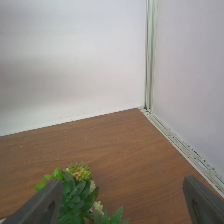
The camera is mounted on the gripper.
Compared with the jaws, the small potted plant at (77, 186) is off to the left.
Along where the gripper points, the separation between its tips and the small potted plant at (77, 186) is 53 mm.
